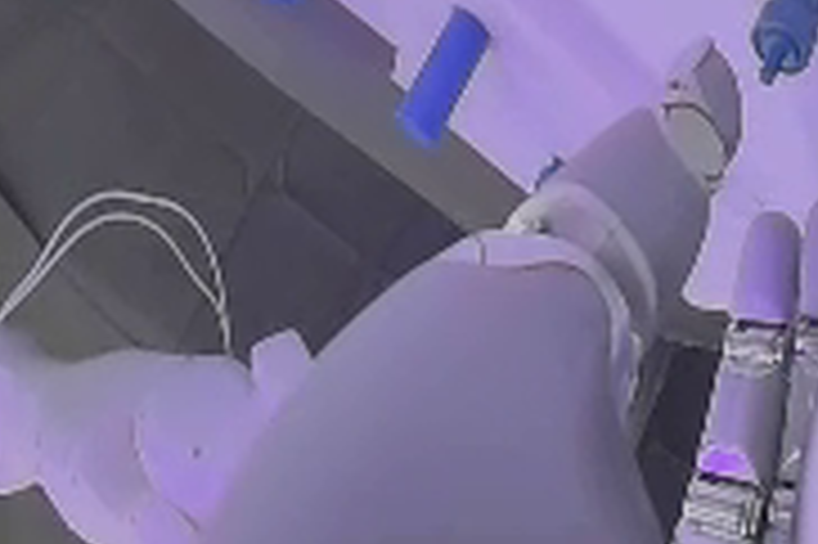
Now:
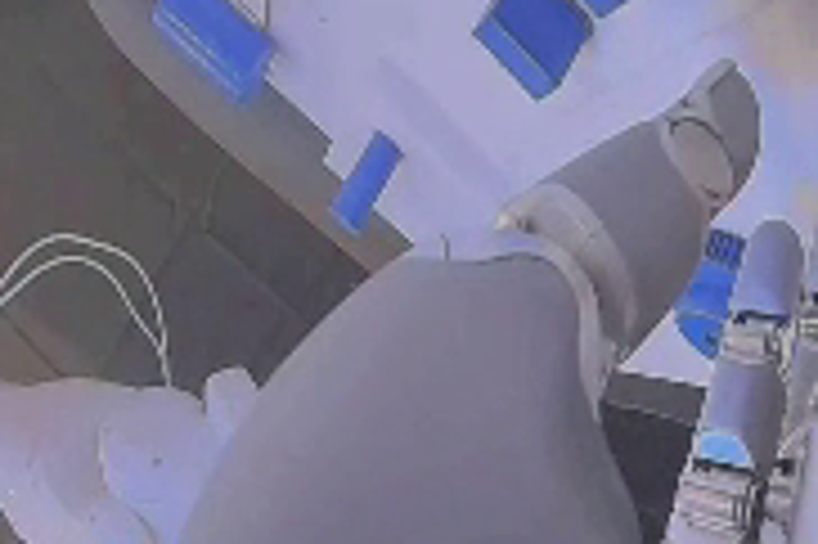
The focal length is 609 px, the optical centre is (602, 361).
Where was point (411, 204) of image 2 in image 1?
[500, 105]
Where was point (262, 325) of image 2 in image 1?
[334, 282]
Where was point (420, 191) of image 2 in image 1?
[514, 82]
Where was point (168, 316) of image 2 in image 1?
[228, 274]
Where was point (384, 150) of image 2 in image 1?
[465, 33]
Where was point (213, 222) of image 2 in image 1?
[285, 178]
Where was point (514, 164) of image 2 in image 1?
[653, 23]
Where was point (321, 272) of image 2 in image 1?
[402, 224]
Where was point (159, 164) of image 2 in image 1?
[227, 123]
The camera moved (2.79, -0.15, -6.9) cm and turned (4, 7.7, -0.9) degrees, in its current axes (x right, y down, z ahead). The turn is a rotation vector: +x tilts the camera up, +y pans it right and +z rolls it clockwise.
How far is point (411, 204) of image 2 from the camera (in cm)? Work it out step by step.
Match in image 1: (500, 105)
Lens distortion: too large to triangulate
Depth ~ 31.8 cm
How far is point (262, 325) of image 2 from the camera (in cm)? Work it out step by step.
Match in image 1: (334, 282)
Lens distortion: too large to triangulate
Depth ~ 122.7 cm
